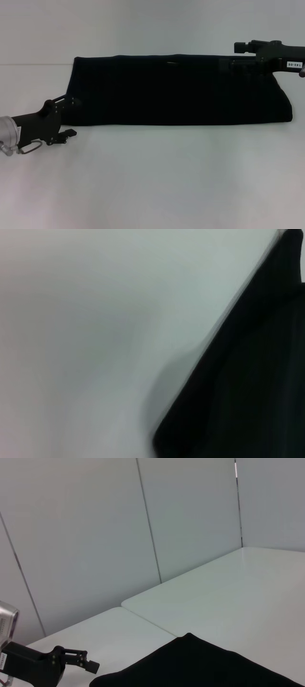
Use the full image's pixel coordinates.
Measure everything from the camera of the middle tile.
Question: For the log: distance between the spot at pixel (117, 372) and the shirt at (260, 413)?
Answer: 9.7 cm

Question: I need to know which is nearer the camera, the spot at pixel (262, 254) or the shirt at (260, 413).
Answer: the shirt at (260, 413)

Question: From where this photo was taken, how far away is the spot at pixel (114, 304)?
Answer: 16.1 cm

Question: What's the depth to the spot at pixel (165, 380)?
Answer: 19.5 cm

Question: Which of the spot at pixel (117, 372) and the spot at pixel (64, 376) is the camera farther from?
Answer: the spot at pixel (117, 372)

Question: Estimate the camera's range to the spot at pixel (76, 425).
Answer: 14.7 cm

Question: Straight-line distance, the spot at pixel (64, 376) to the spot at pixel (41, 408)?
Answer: 1.3 cm

